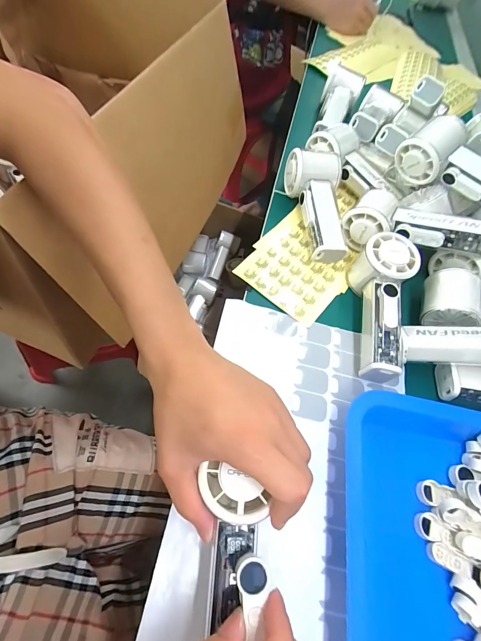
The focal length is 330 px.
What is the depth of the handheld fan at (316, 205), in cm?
40.9
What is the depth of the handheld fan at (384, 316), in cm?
34.4
